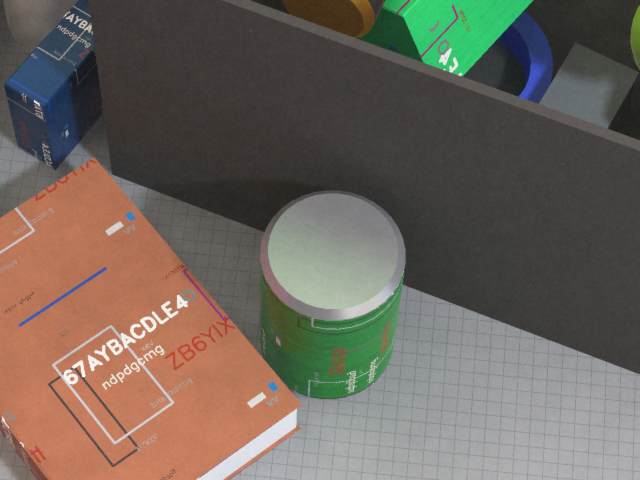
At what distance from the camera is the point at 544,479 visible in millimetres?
1074

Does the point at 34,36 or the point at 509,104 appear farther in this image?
the point at 34,36

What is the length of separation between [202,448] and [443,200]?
18.0 cm

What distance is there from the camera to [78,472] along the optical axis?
1.033 m

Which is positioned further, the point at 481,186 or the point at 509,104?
the point at 481,186

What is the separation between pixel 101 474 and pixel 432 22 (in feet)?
0.961

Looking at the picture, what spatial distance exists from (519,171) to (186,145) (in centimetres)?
20.6

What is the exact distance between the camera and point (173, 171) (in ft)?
3.672

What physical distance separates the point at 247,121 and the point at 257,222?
10.8cm

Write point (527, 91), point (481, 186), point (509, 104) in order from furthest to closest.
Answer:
point (527, 91)
point (481, 186)
point (509, 104)

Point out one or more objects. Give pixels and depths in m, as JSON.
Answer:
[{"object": "can", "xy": [330, 293], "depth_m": 1.000}]

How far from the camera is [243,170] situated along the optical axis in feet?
3.560

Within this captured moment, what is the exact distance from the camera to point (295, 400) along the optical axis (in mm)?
1054

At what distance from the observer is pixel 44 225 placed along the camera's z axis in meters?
1.099

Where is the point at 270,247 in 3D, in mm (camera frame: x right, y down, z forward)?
(-25, 4, 1011)

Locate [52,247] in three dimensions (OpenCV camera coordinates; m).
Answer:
(-0.146, 0.004, 1.092)

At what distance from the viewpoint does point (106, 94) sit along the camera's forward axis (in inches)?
42.25

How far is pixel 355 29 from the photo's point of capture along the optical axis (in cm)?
102.9
